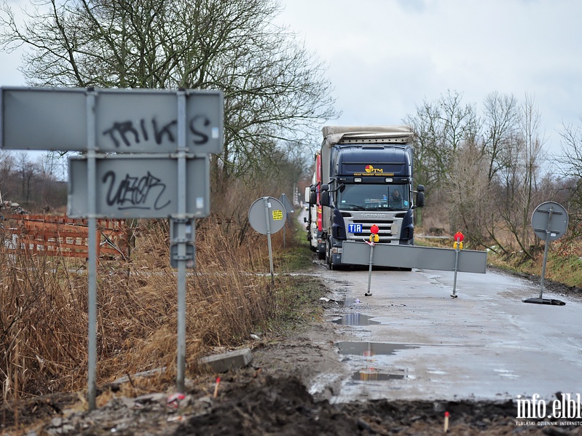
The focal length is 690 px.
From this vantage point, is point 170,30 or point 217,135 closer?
point 217,135

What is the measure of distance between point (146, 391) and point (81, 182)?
1999 mm

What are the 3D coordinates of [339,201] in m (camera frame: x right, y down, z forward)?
(1.51, -0.50, 21.51)

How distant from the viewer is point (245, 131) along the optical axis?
25.4 m

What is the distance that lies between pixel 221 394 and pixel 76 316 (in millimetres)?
5015

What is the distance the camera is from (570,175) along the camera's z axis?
20.7 meters

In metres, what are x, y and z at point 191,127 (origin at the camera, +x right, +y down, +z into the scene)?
(-0.88, -0.81, 6.10)

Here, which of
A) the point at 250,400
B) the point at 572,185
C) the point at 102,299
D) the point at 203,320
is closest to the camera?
the point at 250,400

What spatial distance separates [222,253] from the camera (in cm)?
1109

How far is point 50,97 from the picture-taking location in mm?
5942

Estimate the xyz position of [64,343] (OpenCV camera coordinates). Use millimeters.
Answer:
(-3278, 1824, 10008)

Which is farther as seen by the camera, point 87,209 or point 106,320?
point 106,320

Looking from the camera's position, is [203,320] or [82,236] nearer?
[203,320]

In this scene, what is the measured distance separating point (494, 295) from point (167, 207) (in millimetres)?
11498

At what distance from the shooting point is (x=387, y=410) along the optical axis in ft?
19.6

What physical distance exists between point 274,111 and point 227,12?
12.9 feet

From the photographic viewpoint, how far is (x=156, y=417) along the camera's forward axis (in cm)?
542

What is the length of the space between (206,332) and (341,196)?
13200 millimetres

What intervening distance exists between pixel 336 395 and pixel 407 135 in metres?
16.9

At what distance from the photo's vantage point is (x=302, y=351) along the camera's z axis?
854 cm

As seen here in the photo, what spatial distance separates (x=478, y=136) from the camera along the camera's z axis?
49.3m

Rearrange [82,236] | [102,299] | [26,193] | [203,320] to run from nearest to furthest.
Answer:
[203,320]
[102,299]
[82,236]
[26,193]

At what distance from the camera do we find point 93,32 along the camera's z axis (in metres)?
22.7
